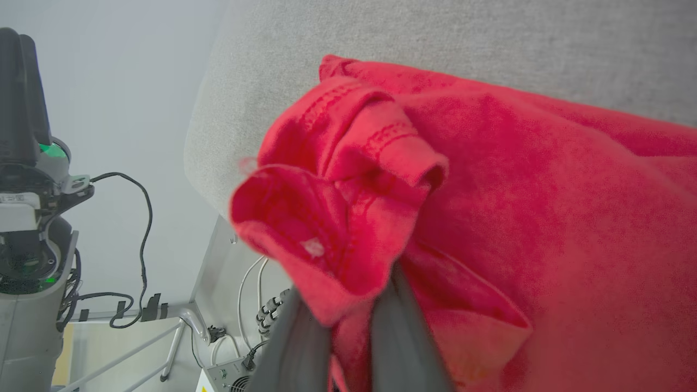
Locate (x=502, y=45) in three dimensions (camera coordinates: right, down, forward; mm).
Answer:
(88, -84, 147)

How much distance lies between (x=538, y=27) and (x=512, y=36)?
13mm

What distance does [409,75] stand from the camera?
0.16 m

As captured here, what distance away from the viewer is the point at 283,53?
0.30 m

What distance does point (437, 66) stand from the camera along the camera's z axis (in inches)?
6.78

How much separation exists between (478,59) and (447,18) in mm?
43

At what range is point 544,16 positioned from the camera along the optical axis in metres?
0.14

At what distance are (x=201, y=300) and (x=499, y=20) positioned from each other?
1.29 m

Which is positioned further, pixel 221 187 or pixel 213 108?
pixel 213 108

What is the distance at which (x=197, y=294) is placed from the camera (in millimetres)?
1087

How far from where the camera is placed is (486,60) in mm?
152

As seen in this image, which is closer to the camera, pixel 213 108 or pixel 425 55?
pixel 425 55

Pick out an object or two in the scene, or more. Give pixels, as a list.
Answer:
- garment (544, 190)

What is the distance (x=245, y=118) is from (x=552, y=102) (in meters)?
0.33

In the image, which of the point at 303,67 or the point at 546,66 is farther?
the point at 303,67

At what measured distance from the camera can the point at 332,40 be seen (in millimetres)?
250

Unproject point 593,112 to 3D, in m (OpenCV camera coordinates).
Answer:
(0.107, -0.035, 0.112)

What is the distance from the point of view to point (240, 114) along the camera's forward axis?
14.02 inches
